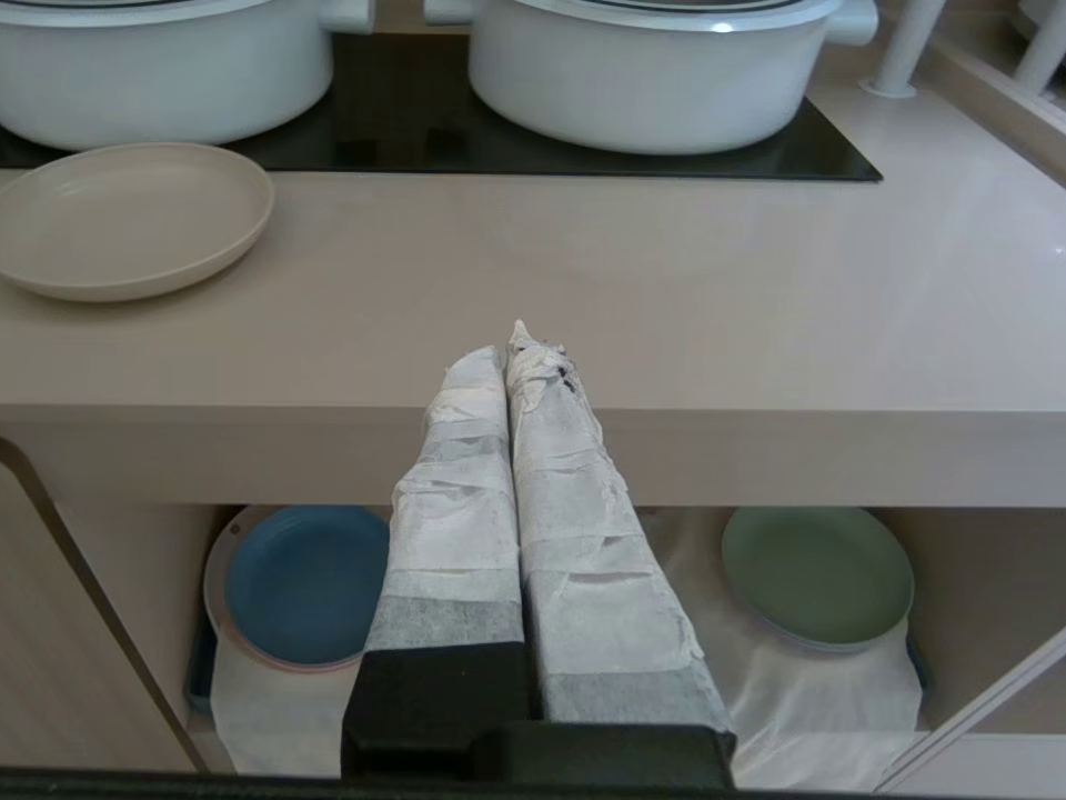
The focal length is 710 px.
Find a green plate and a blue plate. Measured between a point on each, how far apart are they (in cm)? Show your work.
Green plate: pixel (816, 575), depth ≈ 77.3 cm
Blue plate: pixel (304, 585), depth ≈ 76.1 cm
Offset in the image plane ≈ 55.7 cm
Depth offset = 77.3 - 76.1 = 1.2 cm
Total distance = sqrt(offset in the image plane^2 + depth offset^2) = sqrt(55.7^2 + 1.2^2) = 55.7 cm
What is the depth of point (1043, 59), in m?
0.699
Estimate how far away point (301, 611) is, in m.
0.739
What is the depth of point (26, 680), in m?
0.578
